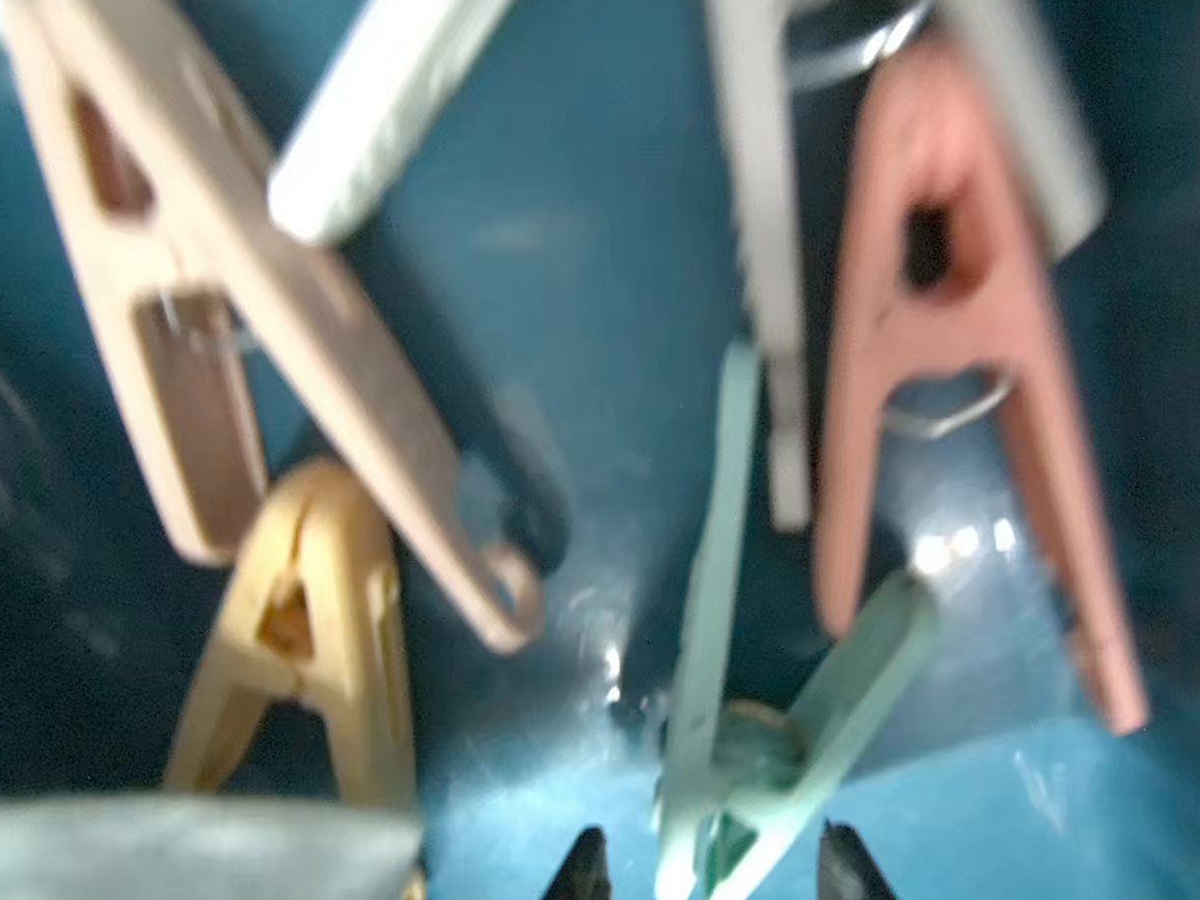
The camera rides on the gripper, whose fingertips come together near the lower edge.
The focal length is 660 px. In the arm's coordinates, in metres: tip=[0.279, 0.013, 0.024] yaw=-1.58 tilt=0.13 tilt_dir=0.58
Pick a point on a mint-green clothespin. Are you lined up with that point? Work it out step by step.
Mint-green clothespin: pixel (775, 767)
Spot straight below the gripper: (702, 866)
Offset right in the image: about 0.010 m
Offset up in the image: about 0.012 m
Image right, in the arm's axes = (cos(yaw), sin(yaw)) = (cos(-1.58), sin(-1.58)) = (-0.009, -1.000)
Image up, in the arm's axes = (-sin(yaw), cos(yaw)) = (1.000, -0.009)
Move = offset right * image right + offset up * image up = 0.010 * (-0.009, -1.000) + 0.012 * (1.000, -0.009) = (0.012, -0.010) m
Target = tip + move = (0.279, 0.013) + (0.012, -0.010) = (0.291, 0.003) m
Length of the move = sqrt(0.012^2 + (-0.010)^2) = 0.016 m
Lined up (within 0.02 m)? 0.016 < 0.02, so yes
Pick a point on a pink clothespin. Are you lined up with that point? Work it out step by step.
Pink clothespin: pixel (932, 150)
Spot straight below the gripper: (702, 866)
Offset right in the image: about 0.022 m
Offset up in the image: about 0.087 m
Image right, in the arm's axes = (cos(yaw), sin(yaw)) = (cos(-1.58), sin(-1.58)) = (-0.009, -1.000)
Image up, in the arm's axes = (-sin(yaw), cos(yaw)) = (1.000, -0.009)
Move = offset right * image right + offset up * image up = 0.022 * (-0.009, -1.000) + 0.087 * (1.000, -0.009) = (0.087, -0.023) m
Target = tip + move = (0.279, 0.013) + (0.087, -0.023) = (0.366, -0.010) m
Length of the move = sqrt(0.087^2 + (-0.023)^2) = 0.090 m
Lined up (within 0.02 m)? 0.090 >= 0.02, so no
